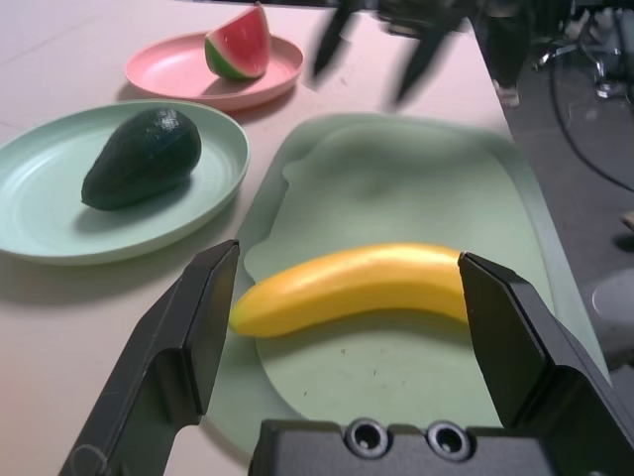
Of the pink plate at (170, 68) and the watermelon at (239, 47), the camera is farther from the pink plate.
